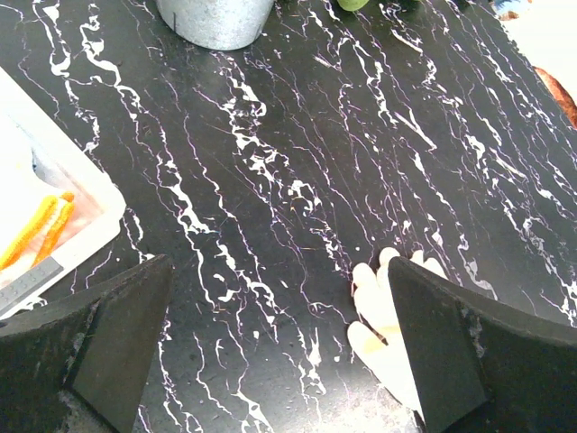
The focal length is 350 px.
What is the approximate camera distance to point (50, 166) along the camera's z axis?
0.340m

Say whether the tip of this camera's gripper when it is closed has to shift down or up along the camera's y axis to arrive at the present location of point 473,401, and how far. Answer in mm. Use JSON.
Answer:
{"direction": "down", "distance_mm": 25}

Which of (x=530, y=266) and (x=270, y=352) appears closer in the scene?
(x=270, y=352)

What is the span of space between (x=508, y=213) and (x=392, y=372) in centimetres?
30.9

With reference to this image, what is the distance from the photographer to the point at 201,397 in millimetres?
321

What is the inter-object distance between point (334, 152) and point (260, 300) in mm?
213

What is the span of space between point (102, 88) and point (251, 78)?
175 mm

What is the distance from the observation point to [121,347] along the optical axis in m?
0.104

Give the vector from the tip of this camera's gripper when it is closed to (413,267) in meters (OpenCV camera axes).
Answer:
(0.049, -0.001, -0.021)

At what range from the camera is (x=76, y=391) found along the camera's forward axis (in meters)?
0.082

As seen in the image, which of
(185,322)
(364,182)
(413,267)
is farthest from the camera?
(364,182)

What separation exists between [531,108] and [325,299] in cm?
54.0

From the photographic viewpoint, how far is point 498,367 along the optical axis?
7.4cm

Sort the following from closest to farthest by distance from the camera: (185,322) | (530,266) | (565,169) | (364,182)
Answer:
(185,322) → (364,182) → (530,266) → (565,169)

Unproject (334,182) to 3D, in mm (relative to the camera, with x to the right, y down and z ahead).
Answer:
(65, -46, 440)

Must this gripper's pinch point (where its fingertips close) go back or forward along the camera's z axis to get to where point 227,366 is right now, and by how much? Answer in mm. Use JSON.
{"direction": "forward", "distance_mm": 186}

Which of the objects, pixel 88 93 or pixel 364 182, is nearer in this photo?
pixel 88 93

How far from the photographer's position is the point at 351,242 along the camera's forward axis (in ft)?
1.378

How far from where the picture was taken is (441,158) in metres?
0.510

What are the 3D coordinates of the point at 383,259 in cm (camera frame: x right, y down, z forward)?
(12.1, 4.7, 41.9)

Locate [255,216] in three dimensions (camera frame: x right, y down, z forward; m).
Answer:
(-0.029, -0.004, 0.393)

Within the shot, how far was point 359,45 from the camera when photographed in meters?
0.535

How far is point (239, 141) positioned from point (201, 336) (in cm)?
22.1

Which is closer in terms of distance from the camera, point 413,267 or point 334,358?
point 413,267

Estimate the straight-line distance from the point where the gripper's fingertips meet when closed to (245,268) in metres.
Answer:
0.227

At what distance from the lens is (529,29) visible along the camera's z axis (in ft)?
2.322

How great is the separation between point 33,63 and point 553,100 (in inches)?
32.24
